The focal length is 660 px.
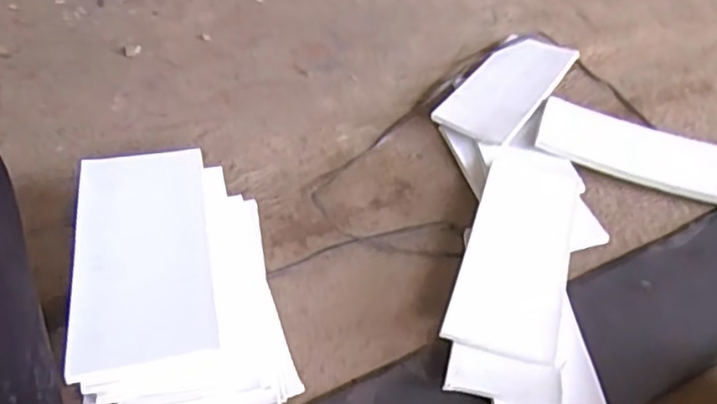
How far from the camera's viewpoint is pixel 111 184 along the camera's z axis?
0.76 metres

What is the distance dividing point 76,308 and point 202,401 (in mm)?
152

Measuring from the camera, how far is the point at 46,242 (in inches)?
35.21

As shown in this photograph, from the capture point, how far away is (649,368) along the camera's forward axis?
72.6 cm

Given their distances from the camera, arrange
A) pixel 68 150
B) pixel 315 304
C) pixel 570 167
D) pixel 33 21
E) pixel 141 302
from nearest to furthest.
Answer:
pixel 141 302 < pixel 315 304 < pixel 570 167 < pixel 68 150 < pixel 33 21

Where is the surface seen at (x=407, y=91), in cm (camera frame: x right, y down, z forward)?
(7.9, -17.8, 106.4)

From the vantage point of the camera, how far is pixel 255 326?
0.70 m

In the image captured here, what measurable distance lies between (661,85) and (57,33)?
104.1 cm

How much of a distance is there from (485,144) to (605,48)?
1.142 ft

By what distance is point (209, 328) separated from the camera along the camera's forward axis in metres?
0.65

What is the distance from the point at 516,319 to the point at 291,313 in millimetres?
267

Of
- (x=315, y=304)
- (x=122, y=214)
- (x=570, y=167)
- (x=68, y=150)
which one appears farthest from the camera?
(x=68, y=150)

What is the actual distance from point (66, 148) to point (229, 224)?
0.39 meters

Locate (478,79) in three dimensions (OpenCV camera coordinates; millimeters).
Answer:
(189, -193, 1032)

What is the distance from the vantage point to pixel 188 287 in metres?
0.68

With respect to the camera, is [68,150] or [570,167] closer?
[570,167]

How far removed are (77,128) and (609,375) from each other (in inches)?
32.54

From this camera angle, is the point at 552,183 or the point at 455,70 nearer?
the point at 552,183

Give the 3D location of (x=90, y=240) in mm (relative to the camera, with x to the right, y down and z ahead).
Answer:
(-285, 41, 700)

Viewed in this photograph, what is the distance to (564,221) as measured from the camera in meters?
0.82

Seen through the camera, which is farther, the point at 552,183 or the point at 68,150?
the point at 68,150

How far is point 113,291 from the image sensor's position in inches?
25.97

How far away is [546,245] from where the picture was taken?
0.79 m
